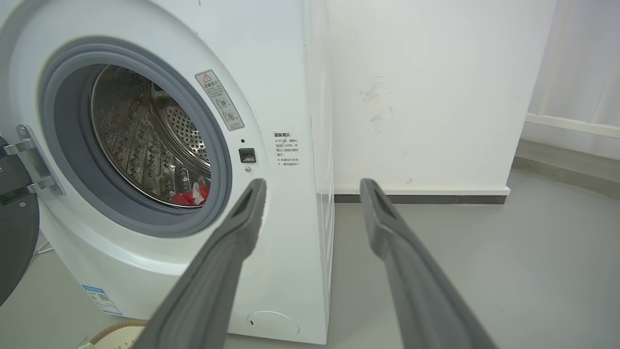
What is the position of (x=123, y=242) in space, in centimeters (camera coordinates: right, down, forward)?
(-38.5, 14.6, 48.3)

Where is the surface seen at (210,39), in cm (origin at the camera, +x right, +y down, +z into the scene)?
(-11.1, -14.9, 26.6)

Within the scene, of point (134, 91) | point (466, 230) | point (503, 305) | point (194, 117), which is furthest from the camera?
point (466, 230)

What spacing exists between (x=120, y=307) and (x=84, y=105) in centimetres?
49.8

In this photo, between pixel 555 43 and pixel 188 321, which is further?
pixel 555 43

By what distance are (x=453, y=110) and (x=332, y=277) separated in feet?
2.27

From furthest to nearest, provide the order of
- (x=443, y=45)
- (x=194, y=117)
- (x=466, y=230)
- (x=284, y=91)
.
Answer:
(x=466, y=230), (x=443, y=45), (x=194, y=117), (x=284, y=91)

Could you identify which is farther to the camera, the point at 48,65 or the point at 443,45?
the point at 443,45

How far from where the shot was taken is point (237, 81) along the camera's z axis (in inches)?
11.15

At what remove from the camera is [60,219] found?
18.02 inches

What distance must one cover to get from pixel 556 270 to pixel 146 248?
108.2 centimetres

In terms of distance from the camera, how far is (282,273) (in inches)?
16.91

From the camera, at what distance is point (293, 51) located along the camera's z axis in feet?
0.85

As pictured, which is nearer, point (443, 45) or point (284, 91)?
point (284, 91)

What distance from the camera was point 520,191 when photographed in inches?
39.71

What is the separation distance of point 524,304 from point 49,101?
3.589 feet

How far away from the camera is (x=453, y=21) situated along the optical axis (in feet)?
2.31

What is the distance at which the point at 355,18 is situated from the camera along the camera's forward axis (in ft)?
2.45

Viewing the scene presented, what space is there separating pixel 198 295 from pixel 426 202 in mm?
1069

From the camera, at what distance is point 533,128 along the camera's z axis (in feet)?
4.12

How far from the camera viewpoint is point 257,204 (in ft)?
0.32

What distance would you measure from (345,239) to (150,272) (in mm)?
600

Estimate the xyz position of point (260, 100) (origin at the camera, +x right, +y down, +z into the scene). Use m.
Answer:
(-0.059, -0.087, 0.289)
